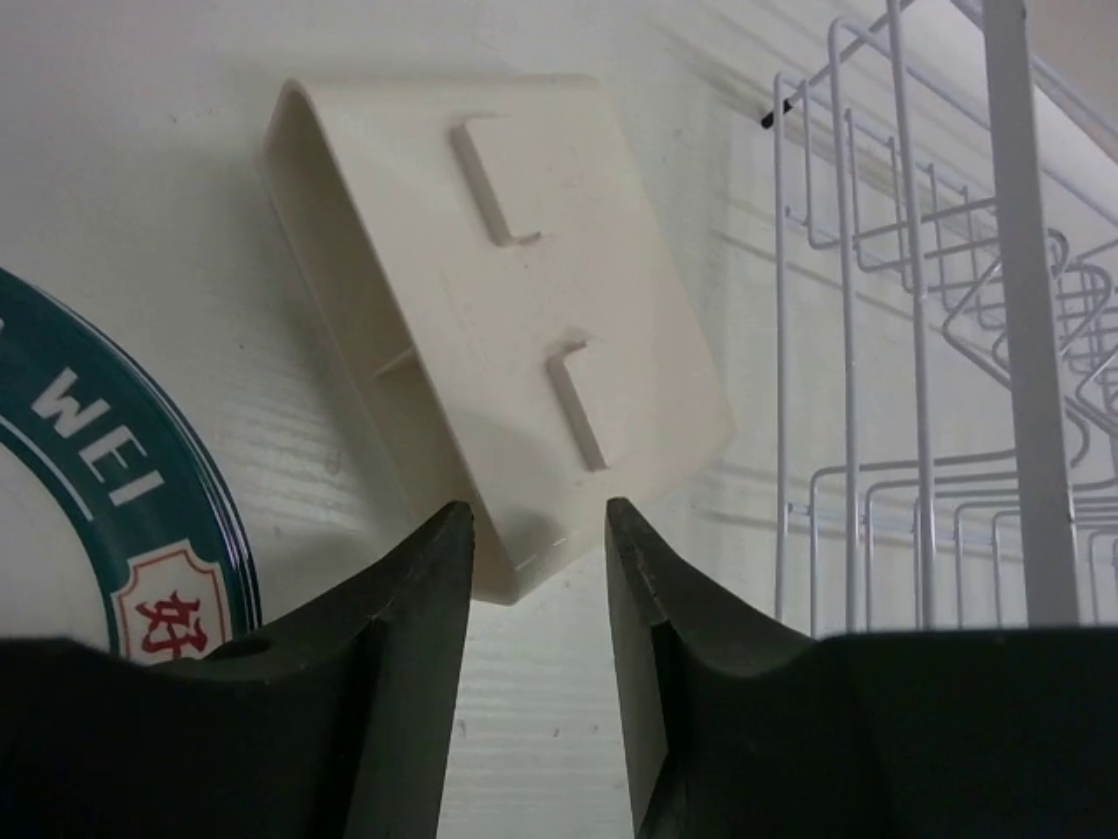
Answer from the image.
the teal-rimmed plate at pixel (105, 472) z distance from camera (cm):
13
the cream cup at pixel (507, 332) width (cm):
10
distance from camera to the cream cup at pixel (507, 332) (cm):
16
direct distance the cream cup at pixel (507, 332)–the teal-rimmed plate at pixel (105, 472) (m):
0.09
